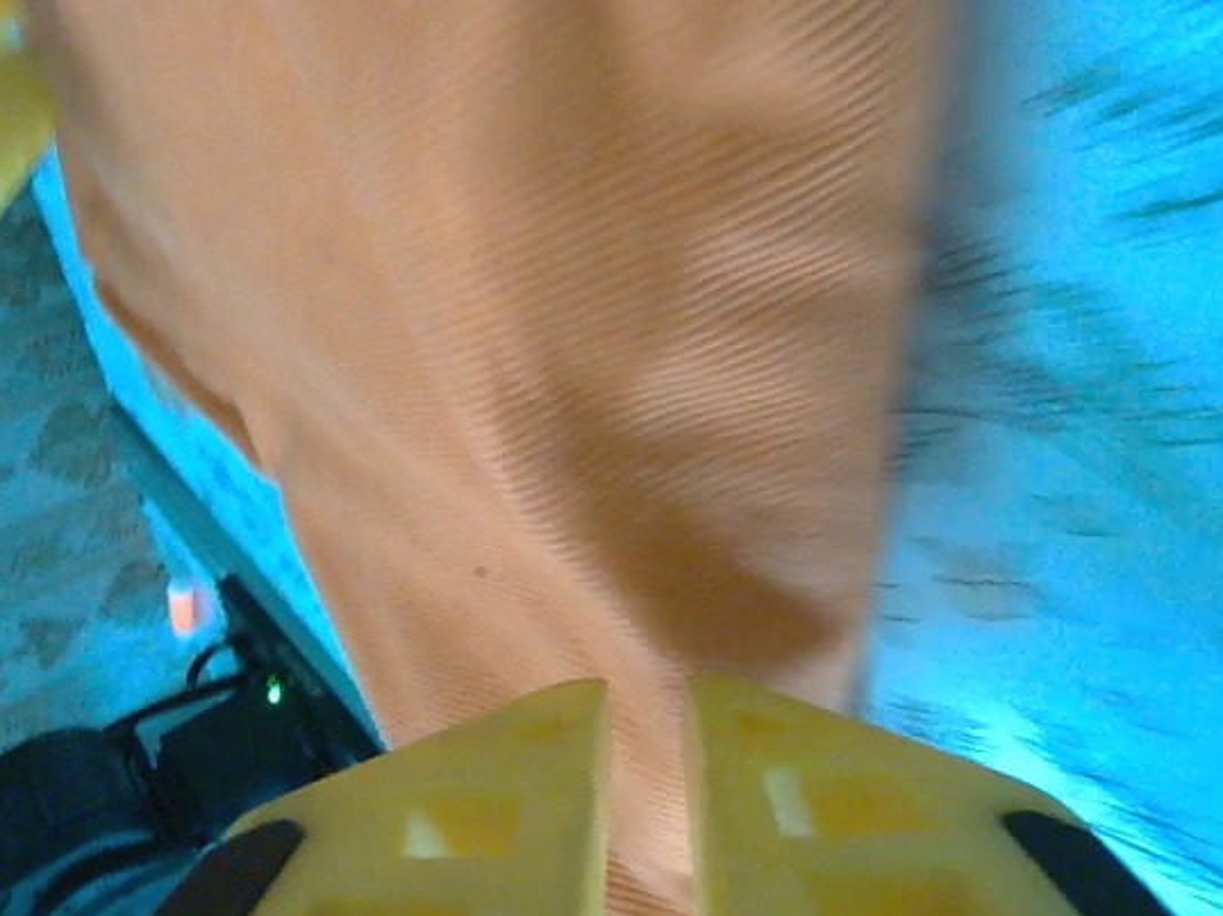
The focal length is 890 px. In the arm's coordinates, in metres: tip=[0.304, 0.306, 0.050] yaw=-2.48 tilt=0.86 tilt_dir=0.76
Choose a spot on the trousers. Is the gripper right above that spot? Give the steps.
Trousers: pixel (539, 244)
Spot straight below the gripper: (845, 572)
Offset right in the picture ≈ -0.042 m
Offset up in the picture ≈ 0.037 m
Picture right, in the arm's axes = (cos(yaw), sin(yaw)) = (cos(-2.48), sin(-2.48)) = (-0.789, -0.614)
Picture up, in the arm's axes = (-sin(yaw), cos(yaw)) = (0.614, -0.789)
Move = offset right × picture right + offset up × picture up = -0.042 × (-0.789, -0.614) + 0.037 × (0.614, -0.789) = (0.056, -0.003) m
New position = tip + move = (0.304, 0.306) + (0.056, -0.003) = (0.360, 0.303) m
Length of the move = √(0.056² + (-0.003)²) = 0.056 m
Lined up (within 0.02 m)? 0.056 ≥ 0.02, so no
